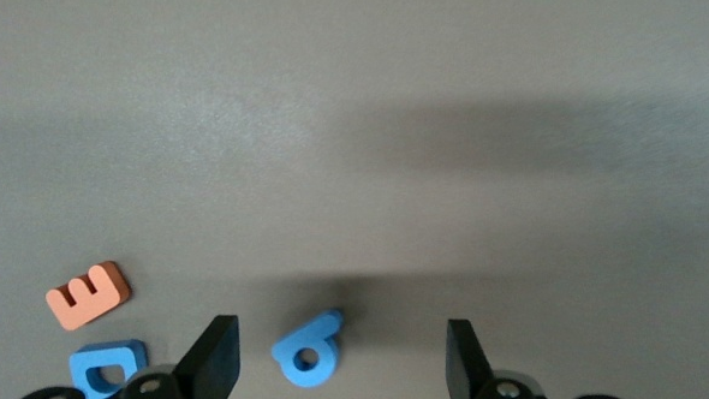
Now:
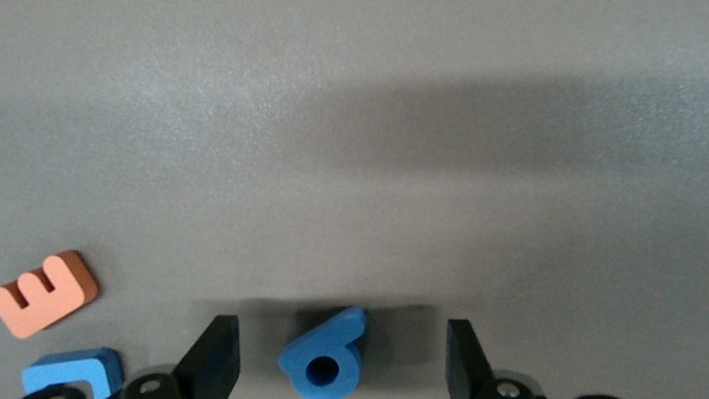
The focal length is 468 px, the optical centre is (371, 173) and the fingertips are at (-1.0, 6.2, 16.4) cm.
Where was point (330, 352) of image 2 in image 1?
[312, 345]
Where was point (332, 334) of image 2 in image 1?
[313, 330]
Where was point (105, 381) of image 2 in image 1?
[134, 366]
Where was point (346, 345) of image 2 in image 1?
[325, 339]
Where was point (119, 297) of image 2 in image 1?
[146, 298]
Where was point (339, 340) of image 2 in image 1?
[319, 335]
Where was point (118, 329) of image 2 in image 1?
[144, 325]
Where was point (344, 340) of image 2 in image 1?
[323, 335]
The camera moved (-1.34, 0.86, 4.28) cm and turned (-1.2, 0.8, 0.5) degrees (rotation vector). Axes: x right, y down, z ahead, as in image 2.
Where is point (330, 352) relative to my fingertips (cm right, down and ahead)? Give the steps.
Match in image 1: (312, 345)
Lens distortion: small
With the camera's turn undone = (312, 345) rotated by (1.2, -0.8, -0.5) degrees = (307, 335)
Parallax in x = 307 − 330 = -23 px
Pixels from centre = 307 − 371 = -64 px
Depth = (focal length × move right − pixels from centre × move ahead) ÷ parallax = (468 × (-1.34) − (-64) × 4.28) ÷ (-23) = (-627.12 − (-273.92)) ÷ (-23) = -353.2 ÷ (-23) = 15.4 cm
Right of the camera = (x − centre x) × depth ÷ focal length = (330 − 371) × 15.4 ÷ 468 = -1.3 cm
Down from the camera = (y − centre y) × depth ÷ focal length = (352 − 173) × 15.4 ÷ 468 = 5.9 cm
Offset = (right, down, depth) − fingertips = (-1.3, 5.9, 15.4) − (-1.0, 6.2, 16.4) = (-0.3, -0.3, -1.0) cm
If I closed now, would that point be between the fingertips? yes
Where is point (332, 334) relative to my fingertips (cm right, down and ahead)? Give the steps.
Match in image 1: (313, 330)
Lens distortion: small
With the camera's turn undone = (313, 330) rotated by (1.2, -0.8, -0.5) degrees = (308, 320)
Parallax in x = 308 − 332 = -24 px
Pixels from centre = 308 − 371 = -63 px
Depth = (focal length × move right − pixels from centre × move ahead) ÷ parallax = (468 × (-1.34) − (-63) × 4.28) ÷ (-24) = (-627.12 − (-269.64)) ÷ (-24) = -357.48 ÷ (-24) = 14.9 cm
Right of the camera = (x − centre x) × depth ÷ focal length = (332 − 371) × 14.9 ÷ 468 = -1.2 cm
Down from the camera = (y − centre y) × depth ÷ focal length = (334 − 173) × 14.9 ÷ 468 = 5.1 cm
Offset = (right, down, depth) − fingertips = (-1.2, 5.1, 14.9) − (-1.0, 6.2, 16.4) = (-0.2, -1.1, -1.5) cm
If I closed now, would that point be between the fingertips? maybe
